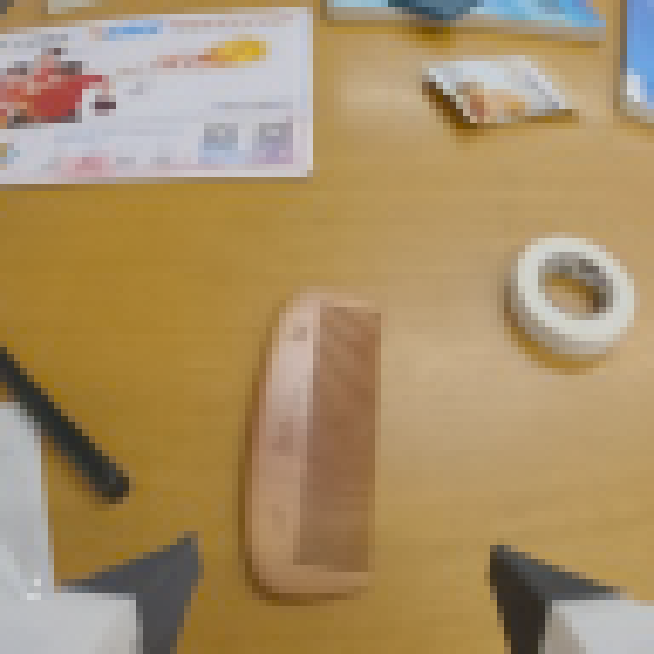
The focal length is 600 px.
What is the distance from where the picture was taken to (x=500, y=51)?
434mm

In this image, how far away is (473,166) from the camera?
0.346 m

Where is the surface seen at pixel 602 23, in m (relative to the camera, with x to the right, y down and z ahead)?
(0.255, -0.275, 0.454)

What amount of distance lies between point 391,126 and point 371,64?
80 mm

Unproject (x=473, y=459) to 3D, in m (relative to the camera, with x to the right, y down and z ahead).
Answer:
(0.061, 0.056, 0.239)

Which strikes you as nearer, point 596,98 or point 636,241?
point 636,241

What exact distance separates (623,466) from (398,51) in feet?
1.135

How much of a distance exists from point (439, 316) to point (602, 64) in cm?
32.2

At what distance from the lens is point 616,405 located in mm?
253

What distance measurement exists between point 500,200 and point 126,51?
31.9 cm

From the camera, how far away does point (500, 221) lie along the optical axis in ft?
1.048

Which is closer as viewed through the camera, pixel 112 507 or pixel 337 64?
pixel 112 507

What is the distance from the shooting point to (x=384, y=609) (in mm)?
204

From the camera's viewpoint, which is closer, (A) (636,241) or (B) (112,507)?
(B) (112,507)

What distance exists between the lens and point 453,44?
0.437 meters

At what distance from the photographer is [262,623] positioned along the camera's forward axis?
20.0 cm

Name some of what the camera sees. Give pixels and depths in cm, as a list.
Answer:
- small packet (493,91): 38.0 cm
- flat wooden comb (309,439): 24.1 cm
- black pen-like stick (23,384): 24.7 cm
- tape roll (568,296): 28.9 cm

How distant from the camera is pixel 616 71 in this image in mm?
430
